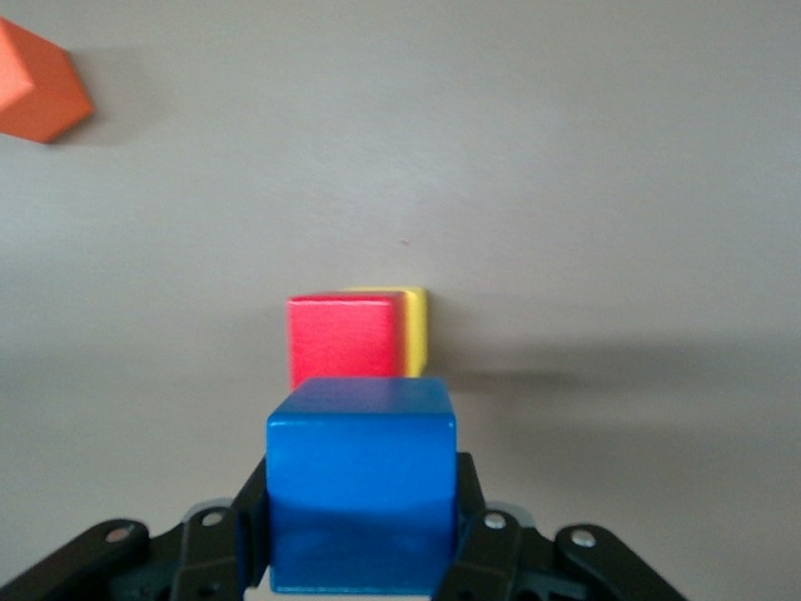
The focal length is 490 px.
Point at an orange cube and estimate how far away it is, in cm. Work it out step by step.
Pixel: (43, 94)
Endpoints: (46, 40), (46, 142)
Apparent size = 142 - 40 = 102 px
Actual size ~ 6.8 cm
Distance = focal length * actual size / apparent size = 490 * 6.8 / 102 = 32.7 cm
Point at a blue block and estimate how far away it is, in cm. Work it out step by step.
Pixel: (359, 447)
Endpoints: (268, 486), (454, 486)
Apparent size = 454 - 268 = 186 px
Actual size ~ 5.0 cm
Distance = focal length * actual size / apparent size = 490 * 5.0 / 186 = 13.2 cm
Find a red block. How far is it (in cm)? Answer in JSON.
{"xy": [343, 332], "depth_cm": 21.4}
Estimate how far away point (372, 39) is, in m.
0.309
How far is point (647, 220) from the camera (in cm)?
29.1
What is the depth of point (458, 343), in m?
0.317
